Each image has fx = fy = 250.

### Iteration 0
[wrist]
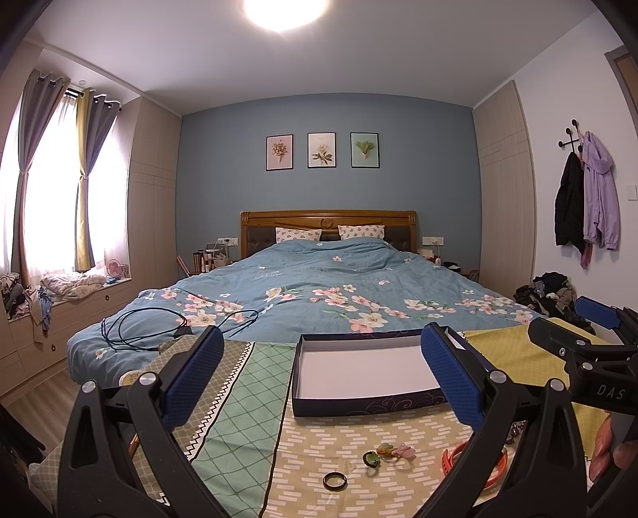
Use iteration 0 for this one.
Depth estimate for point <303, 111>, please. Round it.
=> 236cm
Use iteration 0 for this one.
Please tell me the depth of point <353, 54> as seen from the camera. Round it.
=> 157cm

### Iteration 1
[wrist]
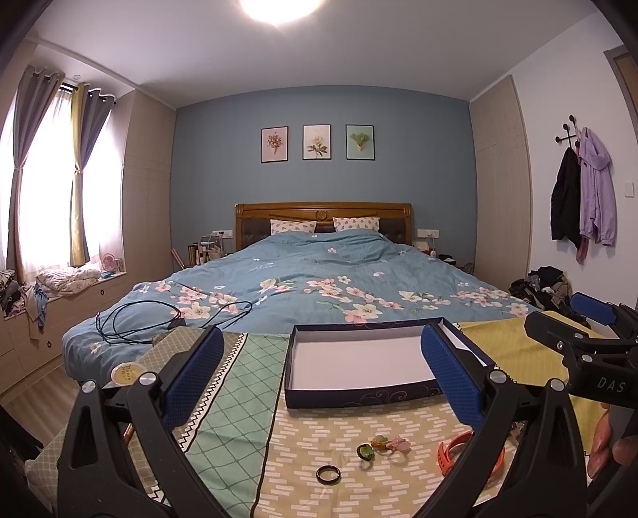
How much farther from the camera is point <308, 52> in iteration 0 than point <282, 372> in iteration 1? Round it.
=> 121cm
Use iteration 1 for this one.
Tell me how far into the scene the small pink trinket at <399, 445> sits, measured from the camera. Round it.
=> 19cm
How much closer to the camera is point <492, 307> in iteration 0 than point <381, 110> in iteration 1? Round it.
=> 146cm
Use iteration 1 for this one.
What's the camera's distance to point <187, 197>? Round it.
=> 251cm
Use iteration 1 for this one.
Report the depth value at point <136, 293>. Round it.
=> 83cm
